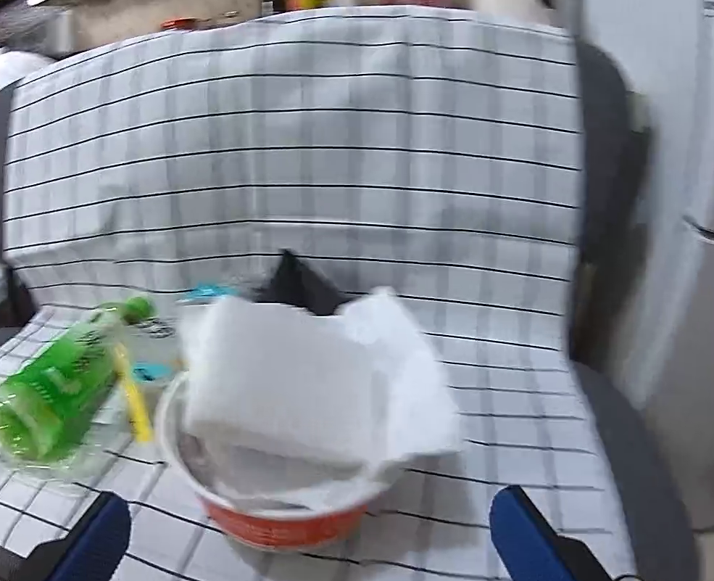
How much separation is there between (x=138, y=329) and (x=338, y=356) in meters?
0.20

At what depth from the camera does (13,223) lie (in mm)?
449

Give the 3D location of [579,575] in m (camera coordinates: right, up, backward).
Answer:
(0.045, -0.051, -0.065)

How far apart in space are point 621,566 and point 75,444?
418mm

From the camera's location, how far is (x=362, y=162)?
43.4 centimetres

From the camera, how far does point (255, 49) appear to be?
406 mm

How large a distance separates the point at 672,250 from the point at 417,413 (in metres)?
0.44

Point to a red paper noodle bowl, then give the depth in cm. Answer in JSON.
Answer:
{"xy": [288, 516], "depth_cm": 18.6}

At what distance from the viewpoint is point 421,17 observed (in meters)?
0.41

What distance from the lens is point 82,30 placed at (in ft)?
2.59

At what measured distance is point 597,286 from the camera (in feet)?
2.11

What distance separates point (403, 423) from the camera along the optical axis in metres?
0.23

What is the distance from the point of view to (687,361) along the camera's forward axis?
17.85 inches

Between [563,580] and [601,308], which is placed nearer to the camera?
[563,580]

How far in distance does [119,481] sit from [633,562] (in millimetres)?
366

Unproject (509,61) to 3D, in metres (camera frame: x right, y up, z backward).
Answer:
(0.161, 0.243, -0.403)

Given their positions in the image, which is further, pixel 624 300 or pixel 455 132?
pixel 624 300
